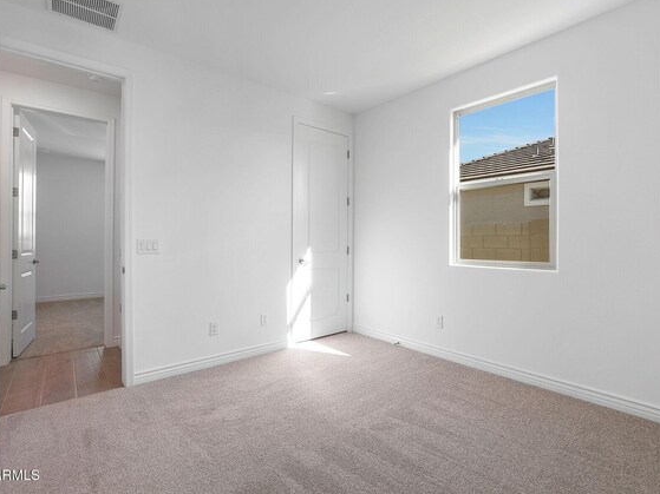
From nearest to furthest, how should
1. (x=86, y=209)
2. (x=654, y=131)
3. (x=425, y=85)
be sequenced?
(x=654, y=131) < (x=425, y=85) < (x=86, y=209)

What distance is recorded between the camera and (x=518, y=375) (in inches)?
117

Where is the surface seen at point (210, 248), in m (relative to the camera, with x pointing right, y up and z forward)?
(-1.05, -0.01, 3.30)

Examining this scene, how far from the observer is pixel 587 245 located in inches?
102

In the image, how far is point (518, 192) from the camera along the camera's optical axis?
10.1 feet

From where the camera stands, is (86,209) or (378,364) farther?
(86,209)

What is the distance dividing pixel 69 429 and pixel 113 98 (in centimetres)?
311

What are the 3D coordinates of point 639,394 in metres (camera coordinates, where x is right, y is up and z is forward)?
(1.99, -0.95, 2.39)

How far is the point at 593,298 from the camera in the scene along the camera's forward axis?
2.58 meters

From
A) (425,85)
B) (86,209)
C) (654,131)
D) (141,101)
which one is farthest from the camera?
(86,209)

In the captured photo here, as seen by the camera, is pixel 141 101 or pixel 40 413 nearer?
pixel 40 413

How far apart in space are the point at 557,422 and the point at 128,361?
302 centimetres

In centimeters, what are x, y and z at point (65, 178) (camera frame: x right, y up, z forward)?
(-476, 123, 676)

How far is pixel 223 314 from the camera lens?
3.39 meters

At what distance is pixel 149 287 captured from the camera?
9.75 ft

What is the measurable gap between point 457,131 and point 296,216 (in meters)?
1.78

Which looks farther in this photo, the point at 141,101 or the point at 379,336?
the point at 379,336

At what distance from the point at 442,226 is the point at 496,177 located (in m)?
0.64

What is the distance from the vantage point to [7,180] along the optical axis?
11.0ft

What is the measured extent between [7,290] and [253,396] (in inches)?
101

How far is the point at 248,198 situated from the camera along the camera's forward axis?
3.55 meters

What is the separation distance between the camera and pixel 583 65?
2.60 meters

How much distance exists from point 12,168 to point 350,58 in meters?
3.17
